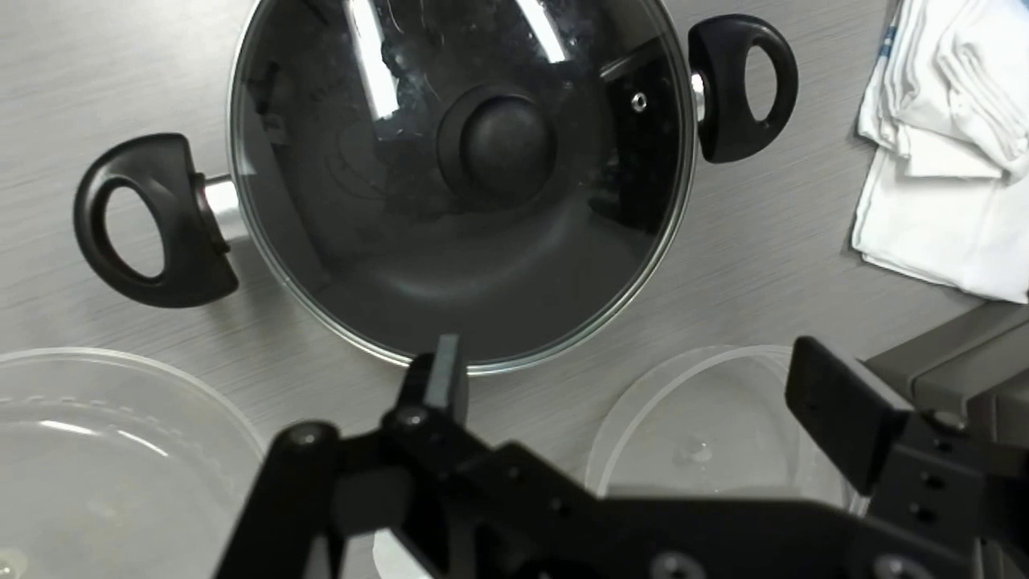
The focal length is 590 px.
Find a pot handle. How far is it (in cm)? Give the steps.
Position in the image: (204, 258)
Edge pixels: (119, 145), (175, 308)
Apparent span = √((175 - 119)² + (308 - 145)²) = 172 px
Physical span ≈ 7.7 cm
Distance from the camera = focal length × physical span / apparent span = 590 × 7.7 / 172 = 26.4 cm
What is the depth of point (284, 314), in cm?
39.8
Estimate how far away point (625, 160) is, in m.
0.337
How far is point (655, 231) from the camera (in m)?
0.350
